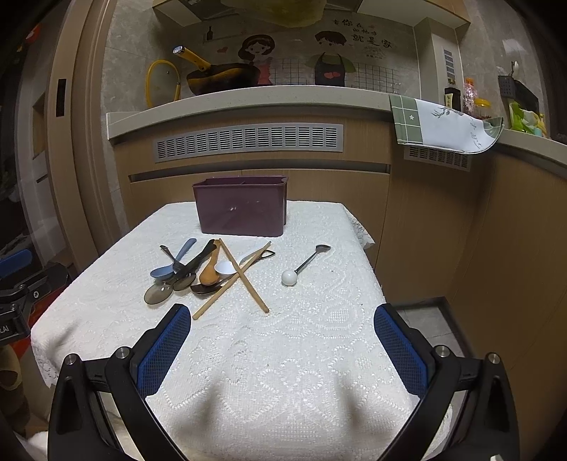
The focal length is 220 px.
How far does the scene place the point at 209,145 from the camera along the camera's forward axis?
57.7 cm

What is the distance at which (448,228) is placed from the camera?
62.7 cm

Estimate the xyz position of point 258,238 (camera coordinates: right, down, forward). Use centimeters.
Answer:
(-4.7, -0.4, 42.3)

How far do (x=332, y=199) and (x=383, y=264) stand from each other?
0.313m

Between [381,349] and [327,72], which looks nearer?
[381,349]

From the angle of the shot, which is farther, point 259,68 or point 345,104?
point 259,68

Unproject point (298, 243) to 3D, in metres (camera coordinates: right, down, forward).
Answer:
(0.029, 0.006, 0.402)

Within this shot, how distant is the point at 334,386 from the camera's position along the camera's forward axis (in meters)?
0.162

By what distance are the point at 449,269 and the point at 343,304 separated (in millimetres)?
766

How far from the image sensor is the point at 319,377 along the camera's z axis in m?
0.172

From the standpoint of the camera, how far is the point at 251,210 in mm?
407

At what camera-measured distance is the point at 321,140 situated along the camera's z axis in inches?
21.77

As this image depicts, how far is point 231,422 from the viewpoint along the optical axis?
0.130 m

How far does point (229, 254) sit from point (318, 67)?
3.559 feet

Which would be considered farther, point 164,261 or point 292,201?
point 292,201

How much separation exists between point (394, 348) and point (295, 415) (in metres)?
0.119

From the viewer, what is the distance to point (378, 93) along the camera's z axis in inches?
17.69

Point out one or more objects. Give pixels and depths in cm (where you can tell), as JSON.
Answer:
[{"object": "white spoon", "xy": [227, 267], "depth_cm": 33.0}, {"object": "small white-ball-ended spoon", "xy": [301, 266], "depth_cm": 32.4}, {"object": "wooden spoon", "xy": [210, 273], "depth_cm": 30.7}, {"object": "white lace cloth", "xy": [301, 355]}, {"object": "blue spoon", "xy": [167, 270], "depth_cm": 31.4}, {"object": "green-checked towel", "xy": [439, 128], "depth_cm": 43.8}]
